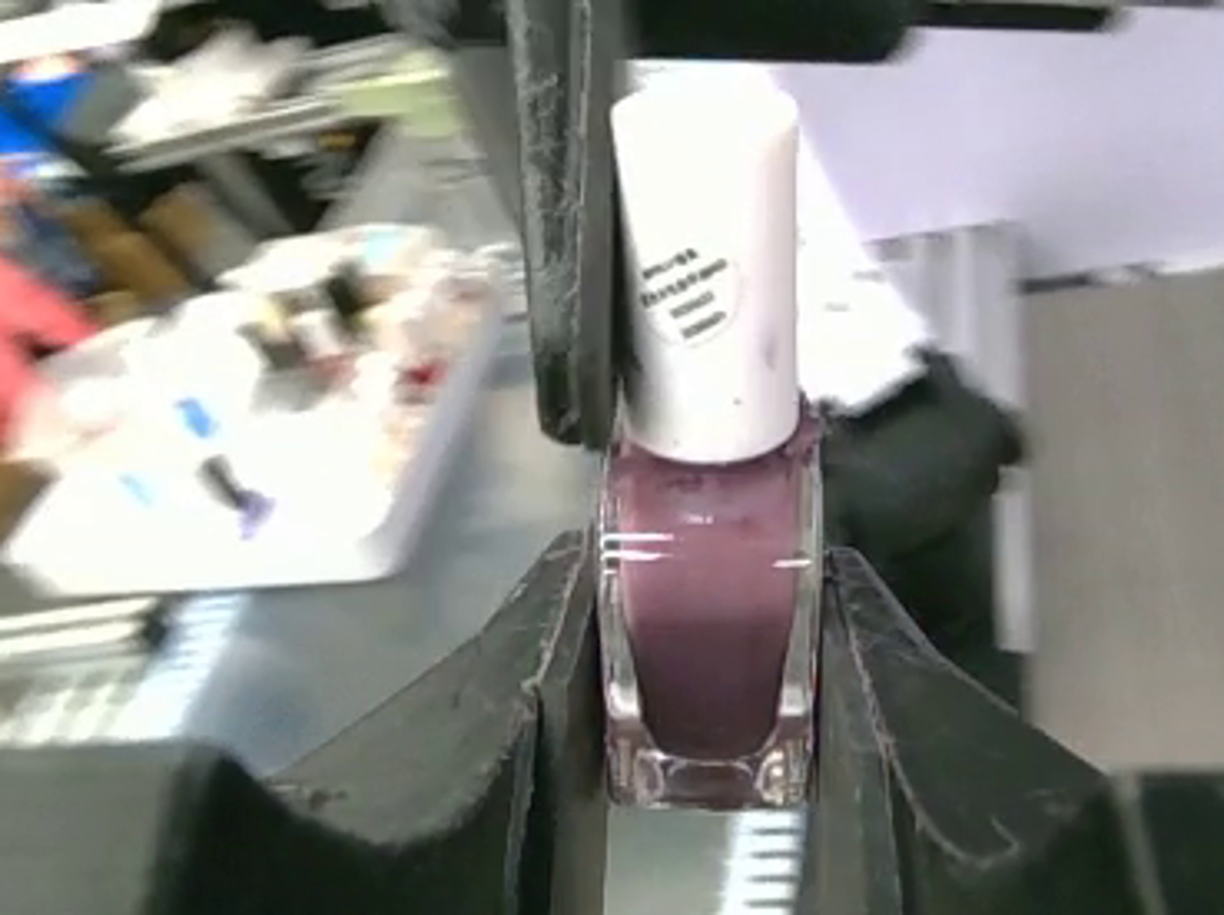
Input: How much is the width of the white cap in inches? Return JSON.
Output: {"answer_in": 0.5}
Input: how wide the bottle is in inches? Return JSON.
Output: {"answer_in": 0.7}
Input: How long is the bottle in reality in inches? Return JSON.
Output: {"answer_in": 2.6}
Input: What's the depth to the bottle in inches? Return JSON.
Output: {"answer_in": 4.4}
